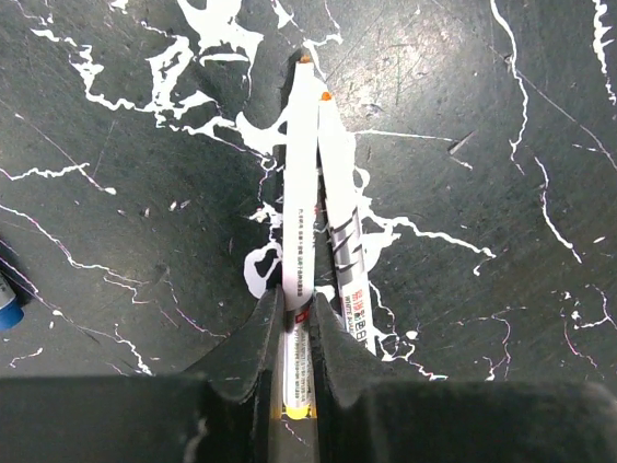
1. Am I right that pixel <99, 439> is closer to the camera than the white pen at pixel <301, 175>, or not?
yes
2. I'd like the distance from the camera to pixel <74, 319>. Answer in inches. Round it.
Looks like 5in.
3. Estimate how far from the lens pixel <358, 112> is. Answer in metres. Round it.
0.12m or so.
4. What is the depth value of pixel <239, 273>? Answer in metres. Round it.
0.14m, roughly.
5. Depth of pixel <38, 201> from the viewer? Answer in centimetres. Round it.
12cm from the camera.
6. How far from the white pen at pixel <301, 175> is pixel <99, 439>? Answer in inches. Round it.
Best guess: 4in.
